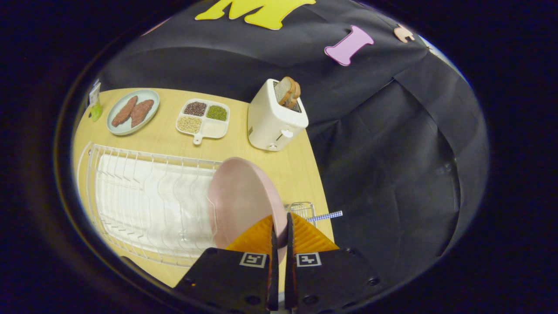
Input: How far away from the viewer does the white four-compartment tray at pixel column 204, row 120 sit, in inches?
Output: The camera is 15.0 inches from the white four-compartment tray at pixel column 204, row 120.
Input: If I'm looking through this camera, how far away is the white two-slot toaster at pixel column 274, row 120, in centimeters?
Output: 34.3 centimeters from the camera.
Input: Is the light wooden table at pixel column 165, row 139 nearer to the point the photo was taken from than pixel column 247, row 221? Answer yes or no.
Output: no
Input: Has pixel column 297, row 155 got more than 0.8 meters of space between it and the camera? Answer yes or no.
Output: no
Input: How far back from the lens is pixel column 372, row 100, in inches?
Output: Somewhere near 26.2 inches.
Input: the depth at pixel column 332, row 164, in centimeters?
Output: The camera is 91.4 centimeters from pixel column 332, row 164.
